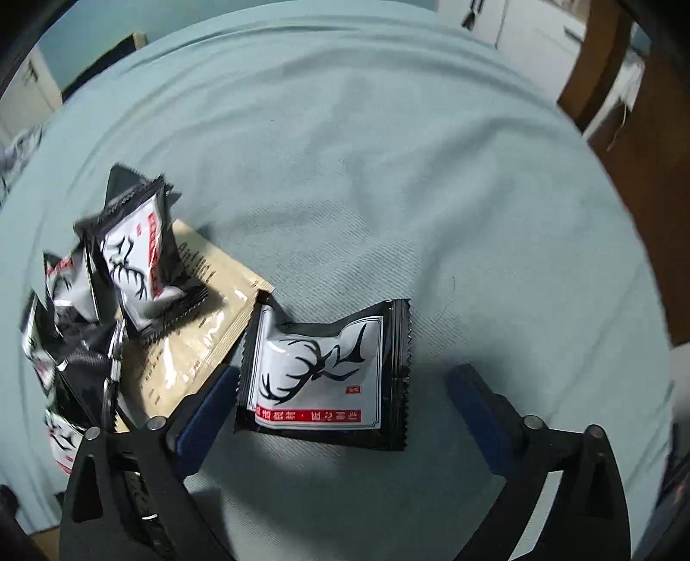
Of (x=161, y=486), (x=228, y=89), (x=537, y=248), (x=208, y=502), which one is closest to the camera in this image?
(x=161, y=486)

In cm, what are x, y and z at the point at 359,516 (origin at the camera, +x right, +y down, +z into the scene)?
(0.6, 8.2, 7.3)

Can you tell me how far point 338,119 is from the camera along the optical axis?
0.411 ft

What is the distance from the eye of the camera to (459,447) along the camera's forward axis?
3.16 inches

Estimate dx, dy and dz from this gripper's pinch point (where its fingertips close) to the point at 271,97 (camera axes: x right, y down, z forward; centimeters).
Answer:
(-4.8, -16.2, 0.4)

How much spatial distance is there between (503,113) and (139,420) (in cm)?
28.1

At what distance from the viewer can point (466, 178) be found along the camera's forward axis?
114 millimetres

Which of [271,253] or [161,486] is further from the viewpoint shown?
[271,253]

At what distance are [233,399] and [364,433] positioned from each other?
0.156ft

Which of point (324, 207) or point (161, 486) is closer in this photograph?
point (161, 486)

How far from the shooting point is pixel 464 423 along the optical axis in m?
0.083

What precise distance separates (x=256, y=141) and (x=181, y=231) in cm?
6.2

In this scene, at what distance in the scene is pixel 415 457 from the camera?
80 mm

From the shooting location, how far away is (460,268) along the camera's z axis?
0.329ft

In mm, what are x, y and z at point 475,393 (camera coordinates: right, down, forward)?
(42, 32, 74)

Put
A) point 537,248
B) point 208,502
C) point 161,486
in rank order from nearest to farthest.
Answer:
point 161,486 → point 208,502 → point 537,248

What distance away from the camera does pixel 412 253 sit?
0.101 metres

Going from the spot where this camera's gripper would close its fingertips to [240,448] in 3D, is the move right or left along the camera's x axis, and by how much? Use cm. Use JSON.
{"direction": "left", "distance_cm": 3.9}

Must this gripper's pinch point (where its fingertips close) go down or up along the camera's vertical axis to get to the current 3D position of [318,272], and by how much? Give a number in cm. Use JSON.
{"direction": "up", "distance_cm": 4.4}

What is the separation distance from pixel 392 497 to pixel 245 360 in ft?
0.240

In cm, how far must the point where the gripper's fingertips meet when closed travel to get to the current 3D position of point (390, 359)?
5.0

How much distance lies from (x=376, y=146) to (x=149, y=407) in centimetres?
15.8

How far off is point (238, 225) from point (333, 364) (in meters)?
0.069

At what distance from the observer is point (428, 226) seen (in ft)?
0.345

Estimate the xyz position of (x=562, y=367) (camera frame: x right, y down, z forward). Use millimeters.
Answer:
(100, 34, 88)

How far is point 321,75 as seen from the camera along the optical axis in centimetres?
14.2

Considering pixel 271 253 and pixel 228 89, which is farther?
pixel 228 89
